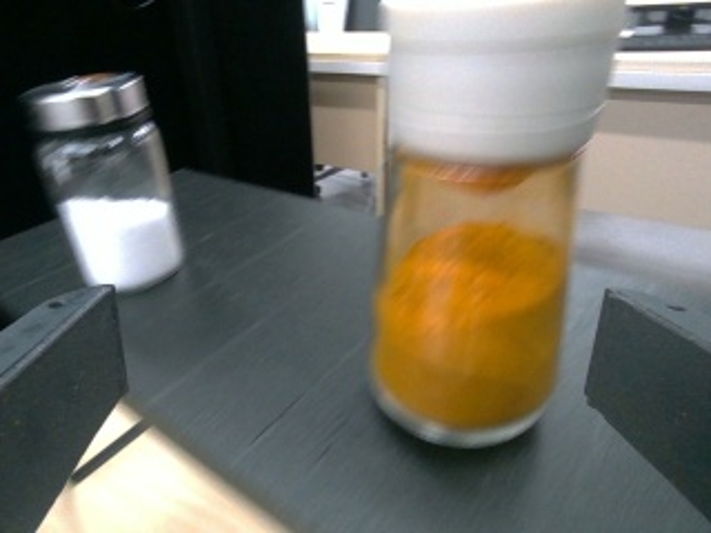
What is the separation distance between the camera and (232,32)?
37.31 inches

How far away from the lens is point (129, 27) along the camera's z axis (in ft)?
2.702

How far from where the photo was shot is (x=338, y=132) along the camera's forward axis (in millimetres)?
1787

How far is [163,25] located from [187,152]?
0.805 ft

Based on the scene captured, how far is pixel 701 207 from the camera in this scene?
144.8 cm

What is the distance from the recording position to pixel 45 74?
0.703 metres

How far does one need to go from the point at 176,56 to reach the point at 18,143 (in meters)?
0.365

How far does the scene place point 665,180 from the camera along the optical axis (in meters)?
1.458

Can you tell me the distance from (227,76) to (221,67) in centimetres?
2.2

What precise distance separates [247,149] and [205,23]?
0.905ft

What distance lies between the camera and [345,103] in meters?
1.751

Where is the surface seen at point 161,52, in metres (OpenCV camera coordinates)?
(-0.375, -0.414, 0.896)

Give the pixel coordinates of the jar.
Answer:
(476, 267)

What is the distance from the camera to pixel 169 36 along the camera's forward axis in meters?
0.903

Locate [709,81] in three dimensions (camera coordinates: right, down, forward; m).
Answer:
(0.906, -0.478, 1.326)
